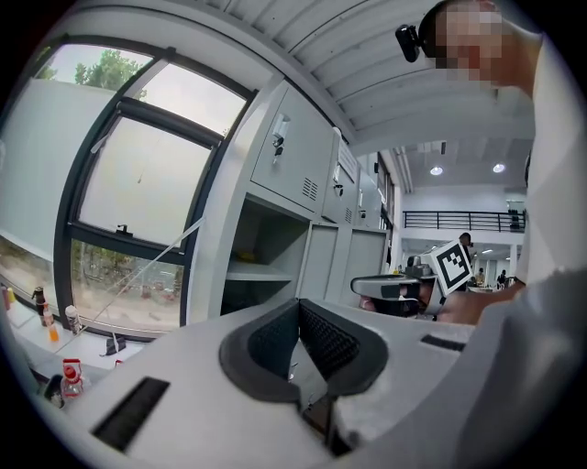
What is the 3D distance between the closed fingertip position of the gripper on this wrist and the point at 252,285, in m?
0.65

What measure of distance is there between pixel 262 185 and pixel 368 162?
2.47 m

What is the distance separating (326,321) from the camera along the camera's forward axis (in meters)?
0.07

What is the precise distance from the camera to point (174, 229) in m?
0.71

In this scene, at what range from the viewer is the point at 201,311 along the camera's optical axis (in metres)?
0.31

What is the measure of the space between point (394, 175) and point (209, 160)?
5.97 meters

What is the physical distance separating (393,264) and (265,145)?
18.328 feet

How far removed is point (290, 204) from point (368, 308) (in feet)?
1.07

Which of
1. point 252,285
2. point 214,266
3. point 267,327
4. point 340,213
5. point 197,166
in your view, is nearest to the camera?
point 267,327

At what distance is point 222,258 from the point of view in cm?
28.2

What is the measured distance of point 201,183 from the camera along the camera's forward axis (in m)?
0.78

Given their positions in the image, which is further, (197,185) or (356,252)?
(197,185)

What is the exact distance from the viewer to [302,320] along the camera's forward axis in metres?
0.10

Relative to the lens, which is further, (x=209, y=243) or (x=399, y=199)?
(x=399, y=199)

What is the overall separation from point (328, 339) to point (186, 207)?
3.342 feet

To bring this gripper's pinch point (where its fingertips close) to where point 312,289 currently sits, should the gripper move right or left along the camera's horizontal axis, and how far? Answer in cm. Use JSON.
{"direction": "right", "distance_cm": 4.8}

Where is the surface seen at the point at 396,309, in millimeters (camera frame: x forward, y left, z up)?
(182, -168, -127)

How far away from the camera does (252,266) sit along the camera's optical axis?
0.52m

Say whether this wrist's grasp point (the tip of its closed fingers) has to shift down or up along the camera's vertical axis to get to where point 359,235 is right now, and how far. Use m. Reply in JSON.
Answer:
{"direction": "up", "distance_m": 0.044}

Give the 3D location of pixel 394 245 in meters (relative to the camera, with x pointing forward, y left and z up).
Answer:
(4.545, -3.744, -0.501)

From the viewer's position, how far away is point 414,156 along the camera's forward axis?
3.54 meters

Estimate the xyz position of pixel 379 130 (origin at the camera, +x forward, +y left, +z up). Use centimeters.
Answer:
(129.3, -101.4, 123.9)

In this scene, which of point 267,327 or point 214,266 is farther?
point 214,266

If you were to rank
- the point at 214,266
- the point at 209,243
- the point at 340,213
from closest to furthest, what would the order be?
1. the point at 214,266
2. the point at 209,243
3. the point at 340,213

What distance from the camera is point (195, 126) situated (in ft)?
2.26

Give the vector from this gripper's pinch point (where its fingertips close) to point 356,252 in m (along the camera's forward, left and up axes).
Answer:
(0.291, -0.179, -0.007)

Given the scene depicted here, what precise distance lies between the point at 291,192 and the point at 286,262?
0.898 feet
